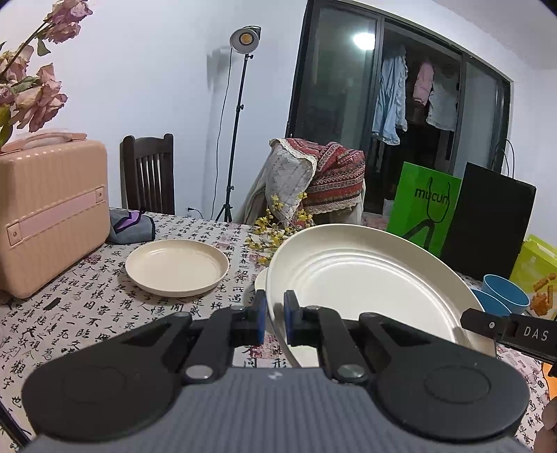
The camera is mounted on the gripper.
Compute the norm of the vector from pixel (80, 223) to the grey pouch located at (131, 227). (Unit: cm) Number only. 18
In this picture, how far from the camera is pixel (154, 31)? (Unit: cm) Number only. 71
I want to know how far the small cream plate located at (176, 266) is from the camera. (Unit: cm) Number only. 49
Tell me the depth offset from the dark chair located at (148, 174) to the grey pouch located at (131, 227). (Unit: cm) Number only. -38
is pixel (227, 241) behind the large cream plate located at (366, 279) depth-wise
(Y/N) Y
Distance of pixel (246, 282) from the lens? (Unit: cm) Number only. 48
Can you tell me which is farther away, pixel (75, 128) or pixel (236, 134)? pixel (236, 134)
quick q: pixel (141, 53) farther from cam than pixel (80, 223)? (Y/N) Y
